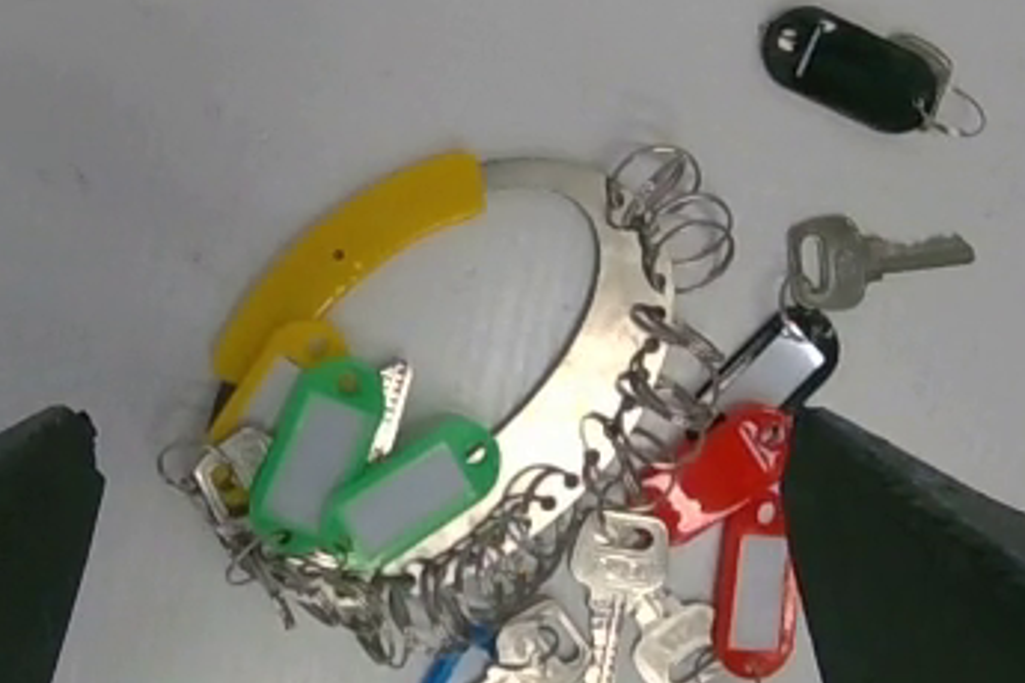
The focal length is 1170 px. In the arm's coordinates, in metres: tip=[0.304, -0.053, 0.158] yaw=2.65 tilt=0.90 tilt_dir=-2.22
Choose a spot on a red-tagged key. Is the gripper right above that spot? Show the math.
Red-tagged key: at (732, 467)
Going straight down, the gripper lands at: (344, 365)
Offset right in the picture: about 0.101 m
Offset up in the picture: about -0.027 m
Picture right, in the arm's axes = (cos(yaw), sin(yaw)) = (cos(2.65), sin(2.65)) = (-0.882, 0.472)
Picture up, in the arm's axes = (-sin(yaw), cos(yaw)) = (-0.472, -0.882)
Move = offset right * picture right + offset up * picture up = 0.101 * (-0.882, 0.472) + (-0.027) * (-0.472, -0.882) = (-0.076, 0.071) m
Goal = tip + move = (0.304, -0.053) + (-0.076, 0.071) = (0.228, 0.018) m
Length of the move = sqrt((-0.076)^2 + 0.071^2) = 0.104 m
Lined up (within 0.02 m)? 0.104 >= 0.02, so no
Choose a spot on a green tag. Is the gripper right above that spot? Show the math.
Green tag: at (411, 494)
Going straight down, the gripper lands at: (344, 365)
Offset right in the picture: about 0.017 m
Offset up in the picture: about -0.032 m
Picture right, in the arm's axes = (cos(yaw), sin(yaw)) = (cos(2.65), sin(2.65)) = (-0.882, 0.472)
Picture up, in the arm's axes = (-sin(yaw), cos(yaw)) = (-0.472, -0.882)
Move = offset right * picture right + offset up * picture up = 0.017 * (-0.882, 0.472) + (-0.032) * (-0.472, -0.882) = (0.000, 0.036) m
Goal = tip + move = (0.304, -0.053) + (0.000, 0.036) = (0.304, -0.017) m
Length of the move = sqrt(0.000^2 + 0.036^2) = 0.036 m
Lined up (within 0.02 m)? 0.036 >= 0.02, so no
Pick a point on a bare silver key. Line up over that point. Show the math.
Bare silver key: at (839, 259)
Going straight down, the gripper lands at: (344, 365)
Offset right in the picture: about 0.131 m
Offset up in the picture: about 0.027 m
Picture right, in the arm's axes = (cos(yaw), sin(yaw)) = (cos(2.65), sin(2.65)) = (-0.882, 0.472)
Picture up, in the arm's axes = (-sin(yaw), cos(yaw)) = (-0.472, -0.882)
Move = offset right * picture right + offset up * picture up = 0.131 * (-0.882, 0.472) + 0.027 * (-0.472, -0.882) = (-0.128, 0.038) m
Goal = tip + move = (0.304, -0.053) + (-0.128, 0.038) = (0.176, -0.015) m
Length of the move = sqrt((-0.128)^2 + 0.038^2) = 0.134 m
Lined up before the move (within 0.02 m)? 0.134 >= 0.02, so no
